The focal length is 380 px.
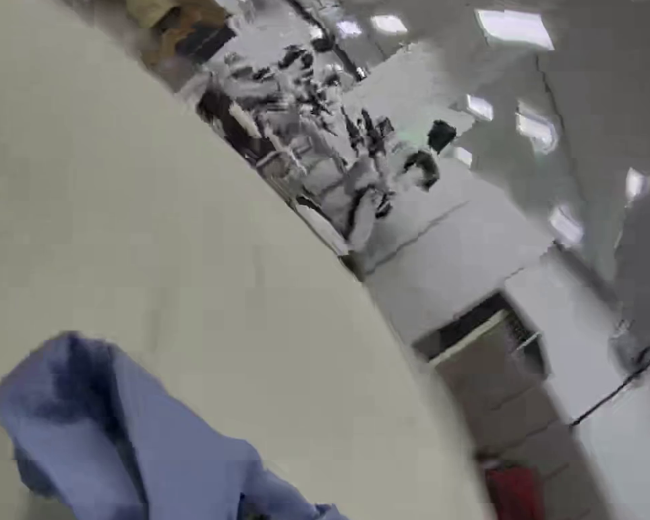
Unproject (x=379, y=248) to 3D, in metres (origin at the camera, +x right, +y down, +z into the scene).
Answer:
(0.558, -0.124, 3.969)

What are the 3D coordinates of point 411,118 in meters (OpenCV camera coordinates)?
(1.458, -2.230, 5.917)

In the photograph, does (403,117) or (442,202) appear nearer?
(442,202)

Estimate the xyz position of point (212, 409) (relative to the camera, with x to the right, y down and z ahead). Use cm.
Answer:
(-6.3, 8.6, 20.2)

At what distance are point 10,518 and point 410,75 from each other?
6563mm

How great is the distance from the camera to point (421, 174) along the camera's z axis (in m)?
2.608

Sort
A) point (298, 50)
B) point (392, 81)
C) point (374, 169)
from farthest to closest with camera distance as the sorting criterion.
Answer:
point (392, 81) > point (298, 50) > point (374, 169)

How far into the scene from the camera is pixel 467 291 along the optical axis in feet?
10.080

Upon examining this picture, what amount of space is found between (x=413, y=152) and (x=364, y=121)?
1.484 ft

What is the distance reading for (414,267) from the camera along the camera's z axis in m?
3.556

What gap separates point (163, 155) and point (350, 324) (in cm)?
41.8

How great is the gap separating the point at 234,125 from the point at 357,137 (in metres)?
1.339

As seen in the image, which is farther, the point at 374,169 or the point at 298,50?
the point at 298,50

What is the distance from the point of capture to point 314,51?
138.30 inches

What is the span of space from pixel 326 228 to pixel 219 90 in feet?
6.007

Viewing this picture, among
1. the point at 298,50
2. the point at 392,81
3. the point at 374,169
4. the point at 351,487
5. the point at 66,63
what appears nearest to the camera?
the point at 351,487

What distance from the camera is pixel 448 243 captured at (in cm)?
348.9

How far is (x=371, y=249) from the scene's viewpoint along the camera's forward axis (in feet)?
13.208

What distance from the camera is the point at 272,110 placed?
4730 millimetres

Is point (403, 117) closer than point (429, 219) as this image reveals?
No

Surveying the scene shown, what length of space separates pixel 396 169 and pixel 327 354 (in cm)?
241.2

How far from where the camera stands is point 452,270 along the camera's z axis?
10.776ft

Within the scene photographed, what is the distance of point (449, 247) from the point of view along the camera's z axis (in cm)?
345.1
